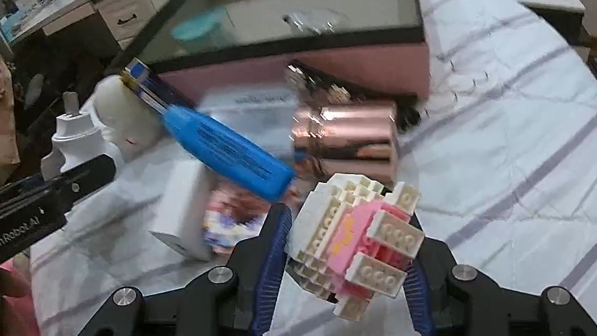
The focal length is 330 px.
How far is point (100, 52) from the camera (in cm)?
199.7
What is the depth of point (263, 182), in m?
0.165
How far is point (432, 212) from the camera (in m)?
0.170
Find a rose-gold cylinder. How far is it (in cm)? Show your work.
Position in the image: (355, 137)
Opposite edges: (292, 143), (397, 143)
Span in the image = 397 − 292 = 105 px
True span ≈ 5.6 cm
Depth = focal length × true span ÷ span in the image = 330 × 5.6 ÷ 105 = 17.6 cm
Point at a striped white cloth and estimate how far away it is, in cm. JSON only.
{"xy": [520, 169], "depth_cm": 17.4}
